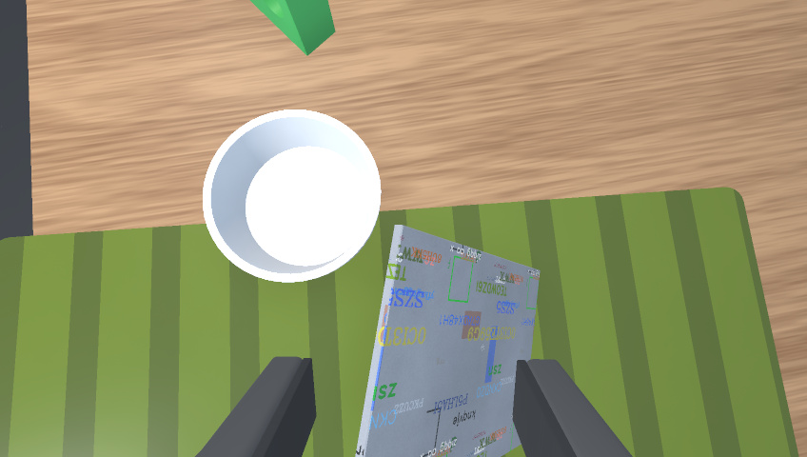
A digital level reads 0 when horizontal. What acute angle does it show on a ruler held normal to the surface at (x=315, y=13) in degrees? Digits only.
0
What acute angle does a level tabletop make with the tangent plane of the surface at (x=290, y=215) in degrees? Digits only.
0
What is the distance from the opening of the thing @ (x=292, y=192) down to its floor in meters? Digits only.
0.035
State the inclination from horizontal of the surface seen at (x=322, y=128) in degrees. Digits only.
84
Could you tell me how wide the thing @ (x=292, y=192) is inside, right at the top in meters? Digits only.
0.099
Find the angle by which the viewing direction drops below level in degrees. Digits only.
82
